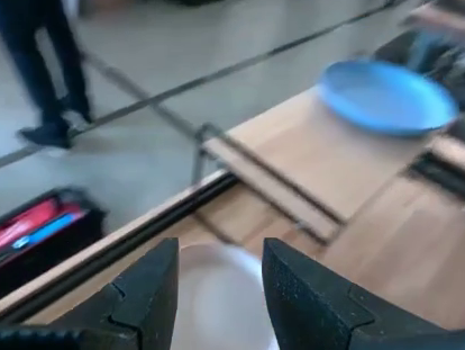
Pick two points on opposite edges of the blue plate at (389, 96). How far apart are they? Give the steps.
True size: about 21.3 cm
Edge pixels: (319, 81), (456, 116)
Size in the image = sqrt((456 - 319)^2 + (116 - 81)^2) = 141 px
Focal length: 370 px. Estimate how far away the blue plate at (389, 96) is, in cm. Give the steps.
Depth = focal length * true size / size in the image = 370 * 21.3 / 141 = 55.9 cm
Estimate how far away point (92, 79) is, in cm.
256.1
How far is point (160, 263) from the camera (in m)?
0.085
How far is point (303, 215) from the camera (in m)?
0.404
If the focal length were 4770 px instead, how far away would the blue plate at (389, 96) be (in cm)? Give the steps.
Depth = focal length * true size / size in the image = 4770 * 21.3 / 141 = 720.6 cm
